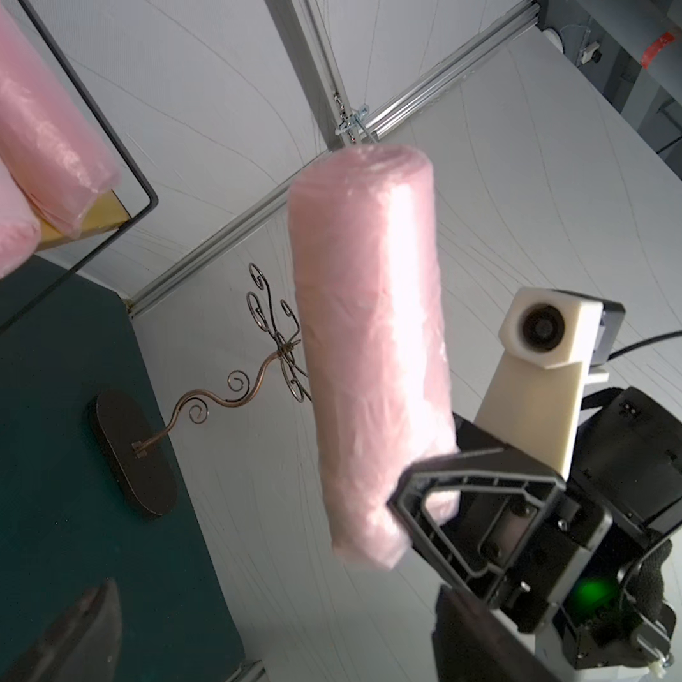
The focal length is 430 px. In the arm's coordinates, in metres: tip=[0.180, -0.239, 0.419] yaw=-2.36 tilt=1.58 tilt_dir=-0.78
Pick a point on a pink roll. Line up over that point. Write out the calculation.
Pink roll: at (369, 288)
Where the gripper would land: left of the picture
Error right in the picture ≈ -0.028 m, after correcting for the viewing angle (in raw pixels, the point is right of the landing spot)
Error up in the picture ≈ 0.059 m
Picture right, in the arm's axes = (cos(yaw), sin(yaw)) = (cos(-2.36), sin(-2.36)) = (-0.710, -0.704)
Picture up, in the arm's axes = (-sin(yaw), cos(yaw)) = (0.704, -0.710)
Move = error right × picture right + error up × picture up = -0.028 × (-0.710, -0.704) + 0.059 × (0.704, -0.710) = (0.061, -0.022) m
New position = tip + move = (0.180, -0.239) + (0.061, -0.022) = (0.241, -0.261) m
Length of the move = √(0.061² + (-0.022)²) = 0.065 m
Lined up before the move (within 0.02 m)? 0.065 ≥ 0.02, so no
